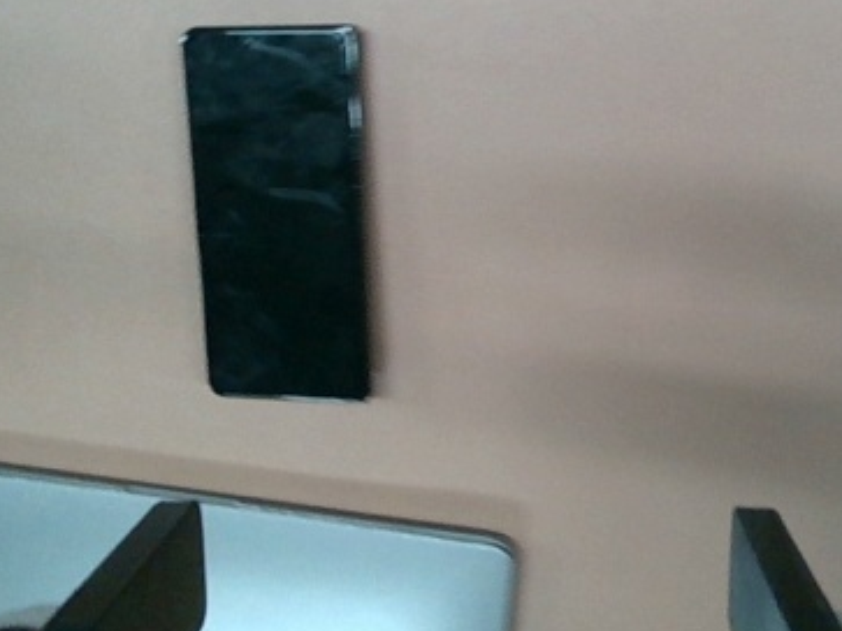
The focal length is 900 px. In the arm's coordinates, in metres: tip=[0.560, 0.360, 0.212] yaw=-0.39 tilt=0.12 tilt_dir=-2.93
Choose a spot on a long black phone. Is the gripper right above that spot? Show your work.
Long black phone: at (274, 89)
Where the gripper would land: (554, 252)
Offset right in the image ≈ -0.113 m
Offset up in the image ≈ 0.068 m
Image right, in the arm's axes = (cos(yaw), sin(yaw)) = (cos(-0.39), sin(-0.39)) = (0.925, -0.380)
Image up, in the arm's axes = (-sin(yaw), cos(yaw)) = (0.380, 0.925)
Move = offset right × image right + offset up × image up = -0.113 × (0.925, -0.380) + 0.068 × (0.380, 0.925) = (-0.079, 0.106) m
New position = tip + move = (0.560, 0.360) + (-0.079, 0.106) = (0.481, 0.466) m
Length of the move = √((-0.079)² + 0.106²) = 0.132 m
Lined up (within 0.02 m)? 0.132 ≥ 0.02, so no
